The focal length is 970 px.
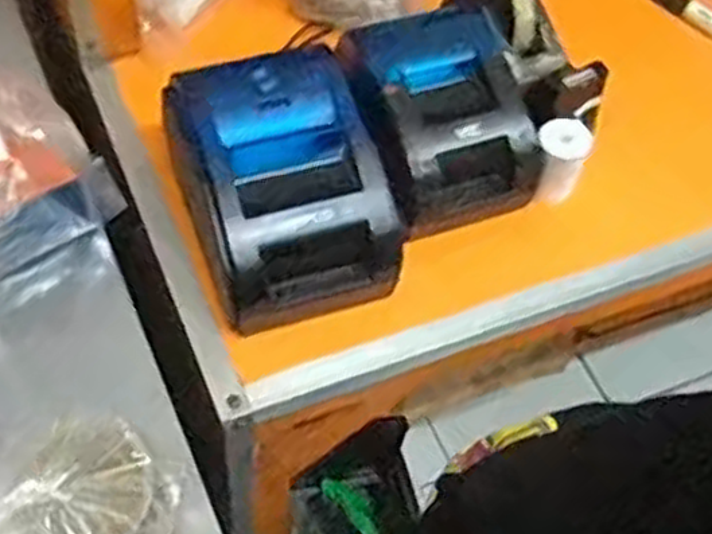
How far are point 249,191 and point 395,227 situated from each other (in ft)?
0.334

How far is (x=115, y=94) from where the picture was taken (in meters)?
0.774

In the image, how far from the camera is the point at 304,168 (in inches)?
25.85

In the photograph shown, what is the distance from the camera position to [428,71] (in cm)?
72.0

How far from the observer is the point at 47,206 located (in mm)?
645

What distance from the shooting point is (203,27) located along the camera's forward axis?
84.4cm

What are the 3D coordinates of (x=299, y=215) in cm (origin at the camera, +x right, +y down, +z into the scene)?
(-3.8, -3.4, 64.9)

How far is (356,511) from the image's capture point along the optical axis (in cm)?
120.0

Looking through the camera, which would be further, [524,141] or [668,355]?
[668,355]

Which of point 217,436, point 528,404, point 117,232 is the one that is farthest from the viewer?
point 528,404

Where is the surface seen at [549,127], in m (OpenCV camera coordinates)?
(0.143, -0.103, 0.733)

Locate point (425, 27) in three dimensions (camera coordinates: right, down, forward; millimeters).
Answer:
(51, -178, 733)

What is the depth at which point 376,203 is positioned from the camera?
0.661 meters

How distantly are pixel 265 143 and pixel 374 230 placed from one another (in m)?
0.095

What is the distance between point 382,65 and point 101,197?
0.751ft

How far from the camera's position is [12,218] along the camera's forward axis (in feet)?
2.058

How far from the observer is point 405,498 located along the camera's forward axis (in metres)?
1.238

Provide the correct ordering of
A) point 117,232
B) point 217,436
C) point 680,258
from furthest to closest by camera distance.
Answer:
point 680,258
point 117,232
point 217,436

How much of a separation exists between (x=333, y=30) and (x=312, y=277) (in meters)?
0.255

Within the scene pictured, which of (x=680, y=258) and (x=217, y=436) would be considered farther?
(x=680, y=258)

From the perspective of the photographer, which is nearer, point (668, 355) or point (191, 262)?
point (191, 262)

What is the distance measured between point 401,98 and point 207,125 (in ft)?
0.472
